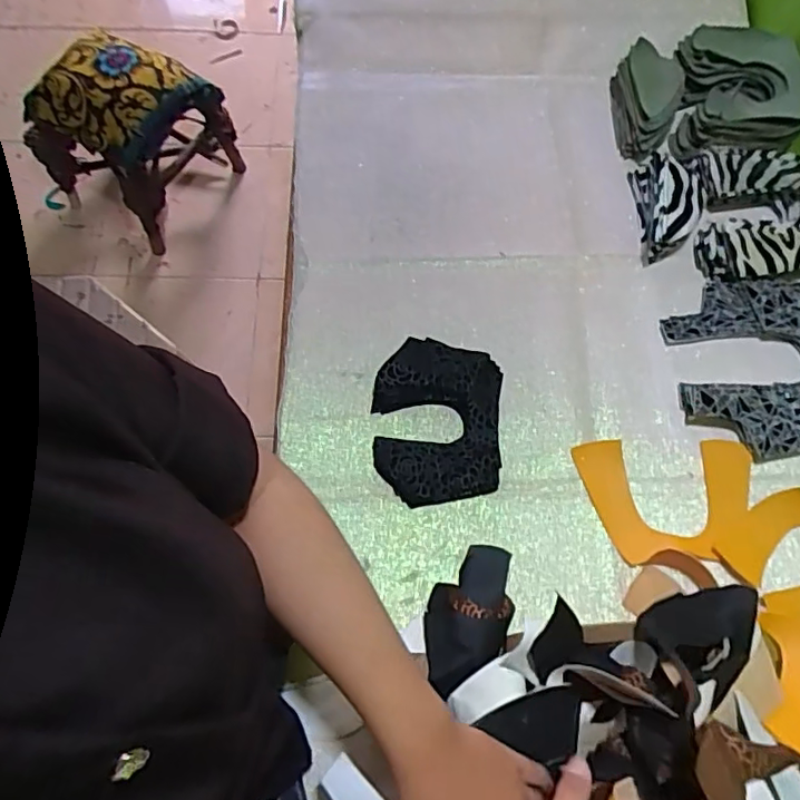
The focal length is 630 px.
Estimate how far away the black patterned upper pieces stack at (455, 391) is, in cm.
63.1
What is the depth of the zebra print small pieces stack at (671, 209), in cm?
71.5
